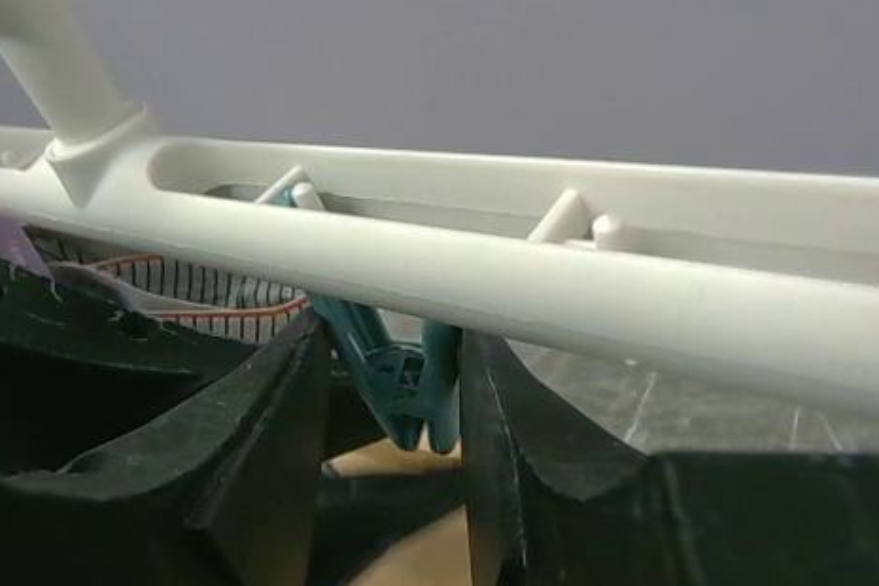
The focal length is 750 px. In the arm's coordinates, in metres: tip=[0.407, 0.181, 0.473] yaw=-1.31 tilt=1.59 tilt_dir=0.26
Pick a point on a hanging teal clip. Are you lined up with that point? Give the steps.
Hanging teal clip: pixel (403, 365)
Where the gripper would land if it went straight down: (392, 326)
Gap right in the picture ≈ 0.003 m
Gap up in the picture ≈ -0.010 m
Picture right, in the arm's axes = (cos(yaw), sin(yaw)) = (cos(-1.31), sin(-1.31)) = (0.258, -0.966)
Picture up, in the arm's axes = (-sin(yaw), cos(yaw)) = (0.966, 0.258)
Move = gap right × picture right + gap up × picture up = 0.003 × (0.258, -0.966) + (-0.010) × (0.966, 0.258) = (-0.009, -0.005) m
Target = tip + move = (0.407, 0.181) + (-0.009, -0.005) = (0.398, 0.176) m
Length of the move = √((-0.009)² + (-0.005)²) = 0.010 m
Lined up (within 0.02 m)? 0.010 < 0.02, so yes
